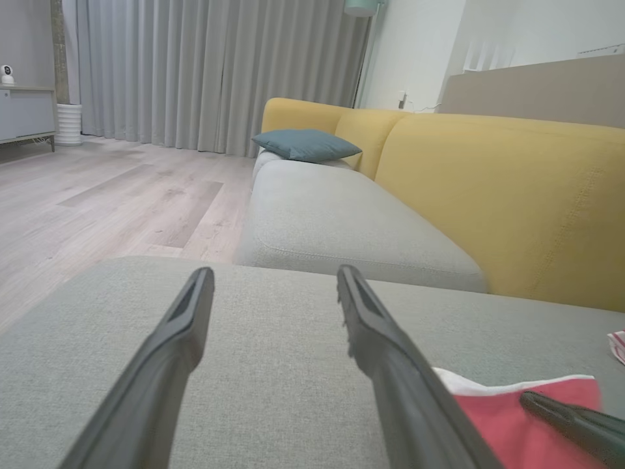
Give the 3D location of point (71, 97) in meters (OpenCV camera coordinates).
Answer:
(-2.397, -1.382, 2.911)

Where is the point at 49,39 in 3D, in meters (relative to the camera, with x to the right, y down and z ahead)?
(-2.252, -1.694, 2.464)

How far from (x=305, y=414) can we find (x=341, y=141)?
178.4 centimetres

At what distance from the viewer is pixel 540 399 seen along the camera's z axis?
9.24 inches

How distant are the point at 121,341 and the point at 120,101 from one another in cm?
391.5

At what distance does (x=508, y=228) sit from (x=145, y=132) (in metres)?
3.74

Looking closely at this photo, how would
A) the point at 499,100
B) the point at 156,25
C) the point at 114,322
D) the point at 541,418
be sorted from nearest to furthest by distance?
the point at 541,418 < the point at 114,322 < the point at 499,100 < the point at 156,25

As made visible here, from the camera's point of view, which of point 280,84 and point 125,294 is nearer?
point 125,294

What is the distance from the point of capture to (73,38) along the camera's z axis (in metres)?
2.94

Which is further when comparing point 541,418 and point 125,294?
point 125,294

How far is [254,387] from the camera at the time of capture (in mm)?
269

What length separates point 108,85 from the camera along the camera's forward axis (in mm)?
3238

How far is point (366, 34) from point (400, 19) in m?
0.94

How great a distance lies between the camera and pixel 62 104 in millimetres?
2624

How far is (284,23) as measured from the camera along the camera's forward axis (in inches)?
130.26

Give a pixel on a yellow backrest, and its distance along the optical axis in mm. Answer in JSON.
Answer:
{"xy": [508, 196], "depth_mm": 801}

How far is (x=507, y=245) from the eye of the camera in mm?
774

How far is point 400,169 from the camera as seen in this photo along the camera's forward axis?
143.7 cm
